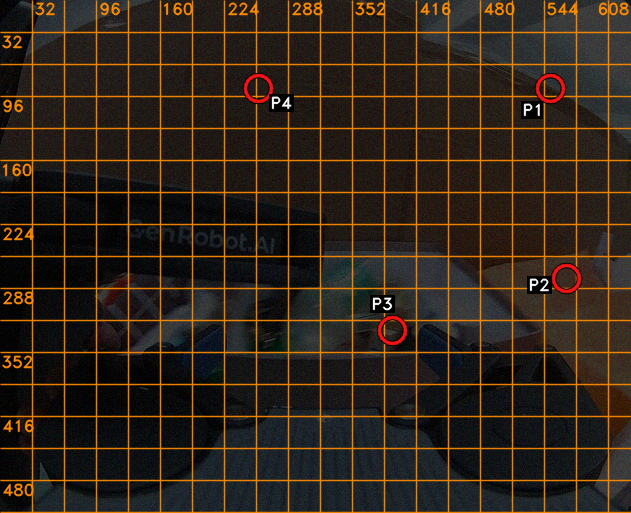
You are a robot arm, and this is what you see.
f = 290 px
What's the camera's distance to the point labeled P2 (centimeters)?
Seen from the camera, the point labeled P2 lies at a depth of 38.8 centimeters.
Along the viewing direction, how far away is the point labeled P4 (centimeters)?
The camera is separated from the point labeled P4 by 34.2 centimeters.
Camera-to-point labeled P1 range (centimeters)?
Relative to the camera, the point labeled P1 sits at a depth of 35.5 centimeters.
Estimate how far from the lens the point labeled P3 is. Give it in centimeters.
From the viewpoint of this photo, the point labeled P3 is 30.0 centimeters away.
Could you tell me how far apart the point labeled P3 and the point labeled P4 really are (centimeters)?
A straight line from the point labeled P3 to the point labeled P4 would be 34.9 centimeters long.
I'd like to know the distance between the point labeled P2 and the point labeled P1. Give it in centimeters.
A string stretched from the point labeled P2 to the point labeled P1 would measure 35.6 centimeters.
